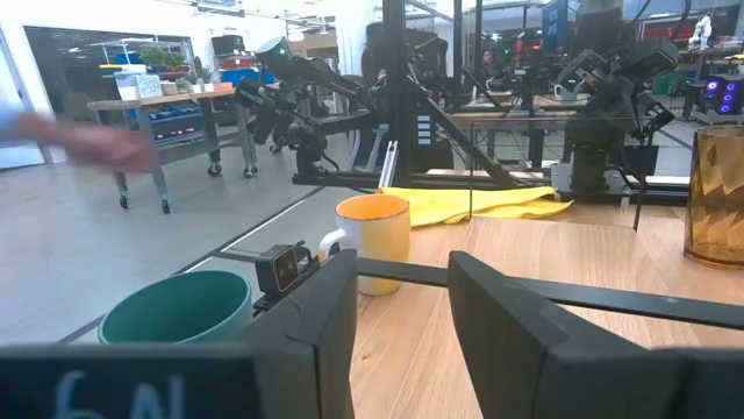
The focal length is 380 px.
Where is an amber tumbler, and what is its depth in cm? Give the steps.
Pixel: (714, 226)
Endpoints: (714, 127), (714, 264)
Span in the image = 264 - 127 = 137 px
Actual span ≈ 16.5 cm
Distance from the camera = focal length × actual span / span in the image = 380 × 16.5 / 137 = 45.8 cm
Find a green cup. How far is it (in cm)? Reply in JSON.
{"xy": [190, 309], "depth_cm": 27.4}
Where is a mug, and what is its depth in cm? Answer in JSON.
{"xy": [386, 222], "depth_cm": 41.0}
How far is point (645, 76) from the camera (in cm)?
54.1
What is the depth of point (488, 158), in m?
0.764
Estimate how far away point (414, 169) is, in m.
0.906
